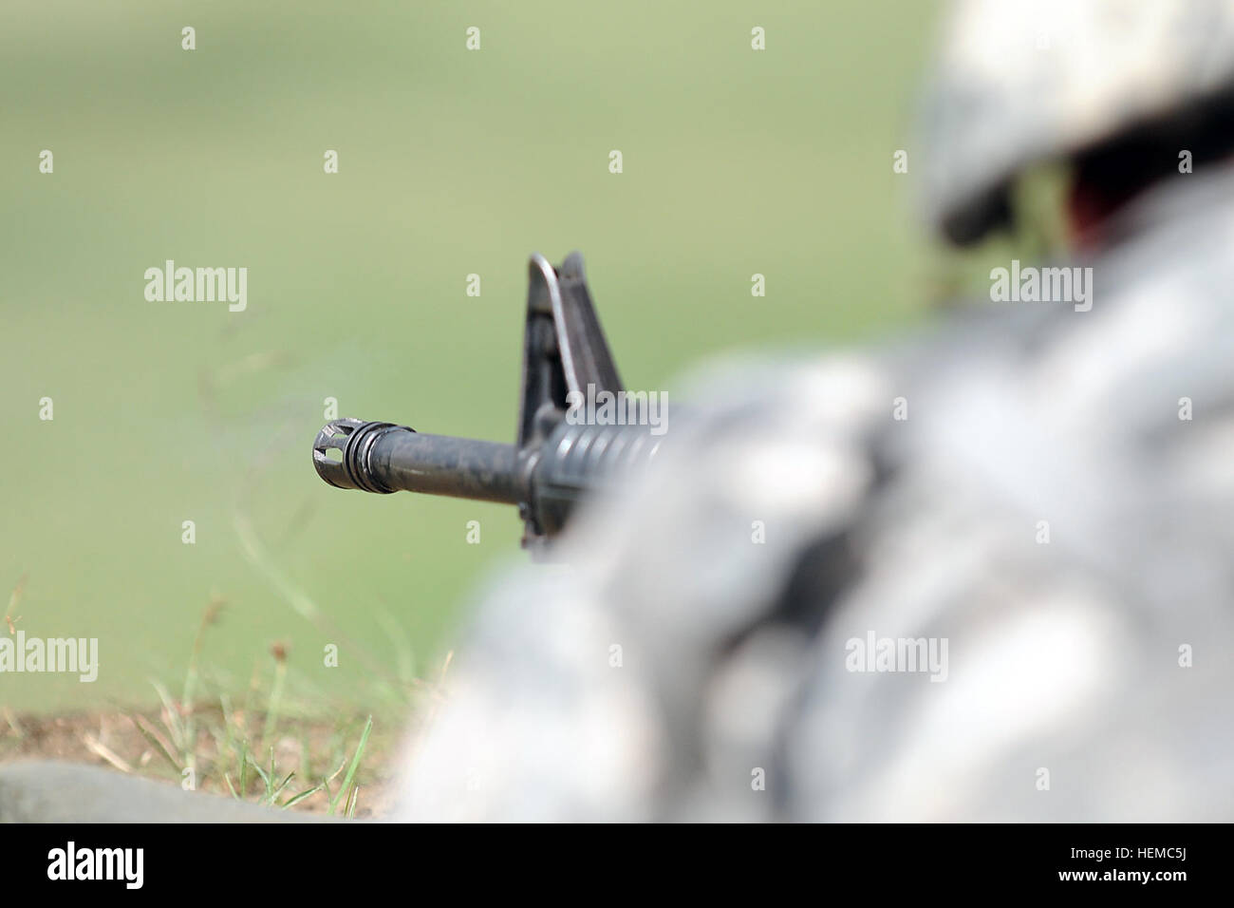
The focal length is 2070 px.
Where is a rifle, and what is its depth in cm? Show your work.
Position in the image: (539, 432)
Opposite edges: (337, 487), (616, 370)
Span in pixels = √((616 − 337)² + (487 − 370)²) = 303 px
True span ≈ 10.0 cm
Distance = focal length × true span / span in pixels = 2070 × 10.0 / 303 = 68.3 cm
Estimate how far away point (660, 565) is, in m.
0.373
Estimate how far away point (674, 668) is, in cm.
37.0
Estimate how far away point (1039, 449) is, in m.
0.363
